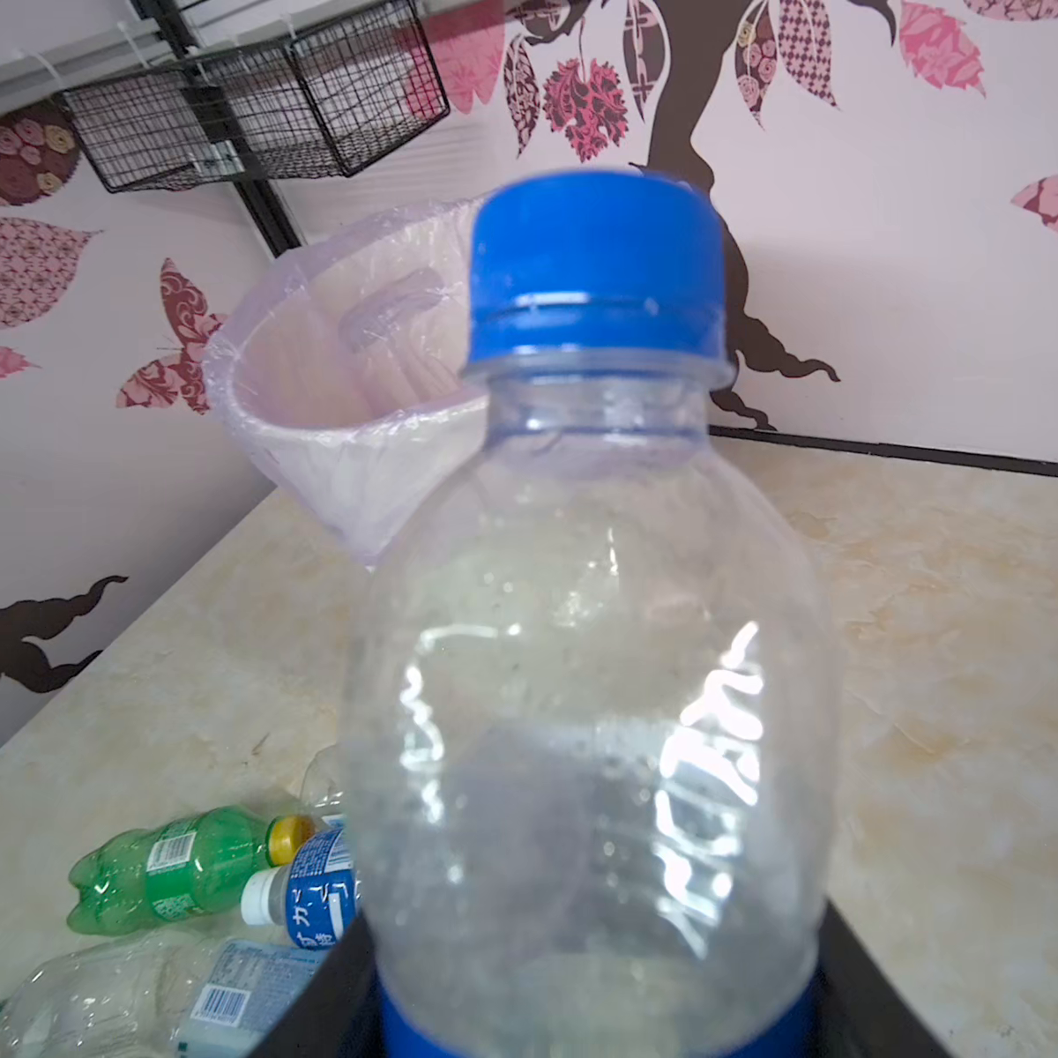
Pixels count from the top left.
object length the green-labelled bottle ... 15.3 centimeters
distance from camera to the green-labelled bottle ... 39.0 centimeters
